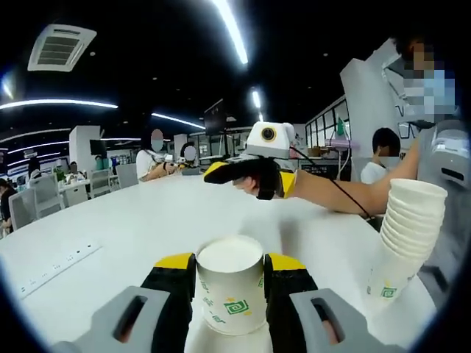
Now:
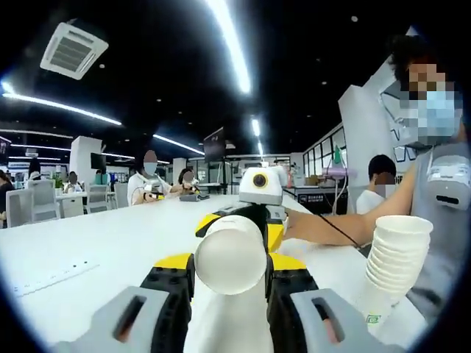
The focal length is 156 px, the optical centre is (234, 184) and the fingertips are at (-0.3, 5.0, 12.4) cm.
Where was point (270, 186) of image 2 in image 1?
[278, 140]
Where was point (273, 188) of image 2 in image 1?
[281, 142]
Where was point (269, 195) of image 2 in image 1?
[277, 149]
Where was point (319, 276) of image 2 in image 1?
[329, 245]
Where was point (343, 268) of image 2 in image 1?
[352, 240]
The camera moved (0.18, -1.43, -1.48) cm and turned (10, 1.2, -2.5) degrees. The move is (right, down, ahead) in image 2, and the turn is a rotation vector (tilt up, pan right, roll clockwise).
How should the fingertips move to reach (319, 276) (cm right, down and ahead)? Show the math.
In image 1: (329, 245)
Lens distortion: too large to triangulate
Depth ~ 22.1 cm
Right of the camera ~ 15.8 cm
Down from the camera ~ 17.0 cm
From the fingertips = (right, down, depth) - fingertips = (15.8, 17.0, 22.1) - (-0.3, 5.0, 12.4) = (16.1, 12.0, 9.7) cm
If I closed now, would that point be between the fingertips? no
